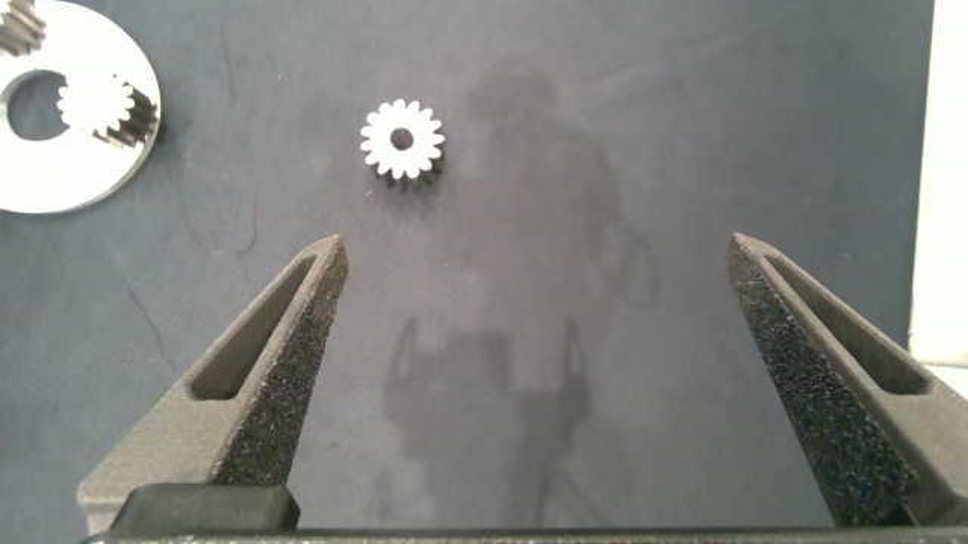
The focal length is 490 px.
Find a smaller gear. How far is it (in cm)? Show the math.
Position in the image: (106, 108)
Edges: (97, 136), (120, 79)
Apparent size = √((120 − 97)² + (136 − 79)²) = 61 px
Real size ≈ 3.7 cm
Distance = focal length × real size / apparent size = 490 × 3.7 / 61 = 29.7 cm
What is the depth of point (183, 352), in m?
0.310
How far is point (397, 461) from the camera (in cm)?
31.3
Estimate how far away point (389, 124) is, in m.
0.303
